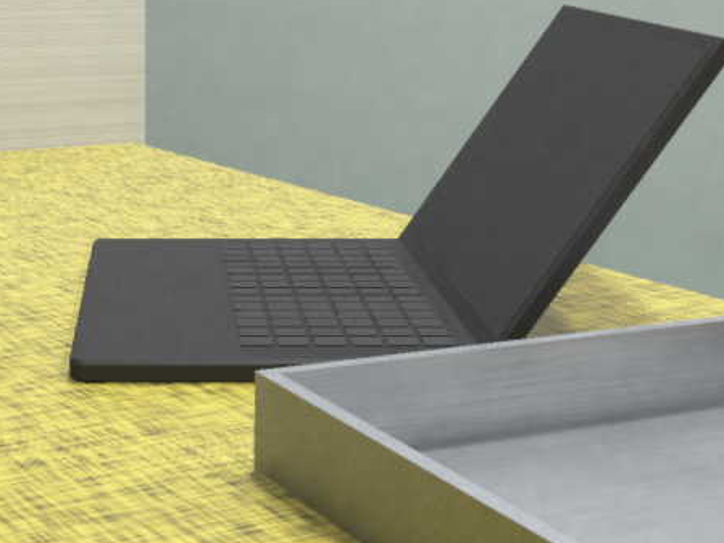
how far apart the spot at (592, 321) and the laptop at pixel (449, 252)
Roughly is fine. Reply in plain English. Around 4 inches, point to point.
Need to know the nearer one: the spot at (689, 518) or the laptop at pixel (449, 252). Reply in plain English. The spot at (689, 518) is in front.
Guess how far the spot at (329, 226) is from the lens. Roughly is fine. Reply in plain English. Roughly 48 inches from the viewpoint.
In the actual world, the spot at (708, 305) is how far from the spot at (313, 369)? Roughly is fine. Reply in plain English. Approximately 16 inches.
how far away is the spot at (471, 479) from the spot at (489, 376)
Roughly is fine. Reply in plain English. It comes to 3 inches.
How far back from the lens is the spot at (489, 376)? Roughly is fine. Reply in plain English. About 28 inches.
What depth would a depth sensor at the camera report for the spot at (471, 479)? Roughly is fine. Reply in plain English. 26 inches or so.
Distance of the spot at (592, 321) from the lens? Roughly is fine. Reply in plain English. Around 37 inches.
